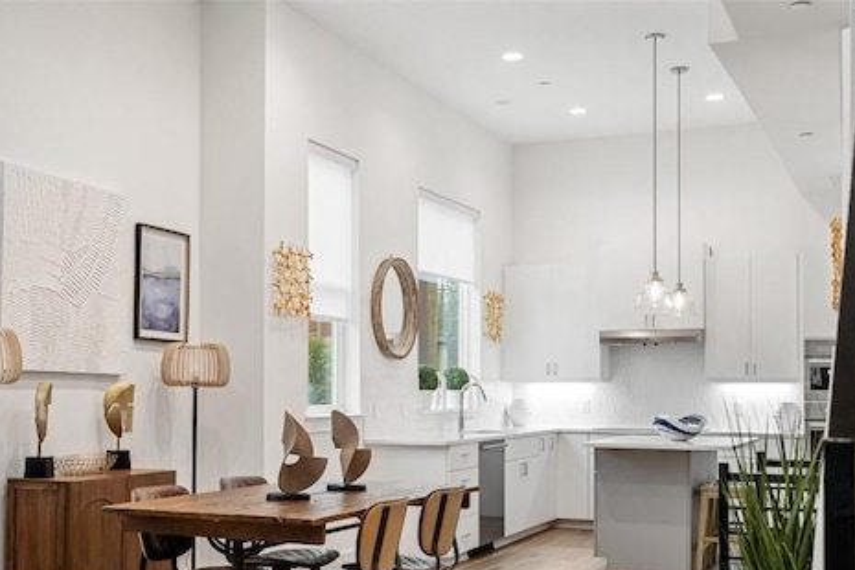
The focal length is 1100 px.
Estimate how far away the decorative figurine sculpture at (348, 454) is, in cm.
508.2
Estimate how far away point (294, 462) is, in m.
4.77
